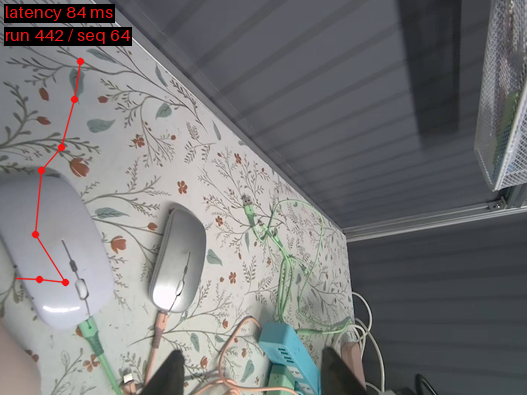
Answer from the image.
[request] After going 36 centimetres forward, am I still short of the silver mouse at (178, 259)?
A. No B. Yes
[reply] A
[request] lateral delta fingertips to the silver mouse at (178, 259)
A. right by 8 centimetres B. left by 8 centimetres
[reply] B
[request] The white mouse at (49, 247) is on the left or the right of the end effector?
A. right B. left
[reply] B
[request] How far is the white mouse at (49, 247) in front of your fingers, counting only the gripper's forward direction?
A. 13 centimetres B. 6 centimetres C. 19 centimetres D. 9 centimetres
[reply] D
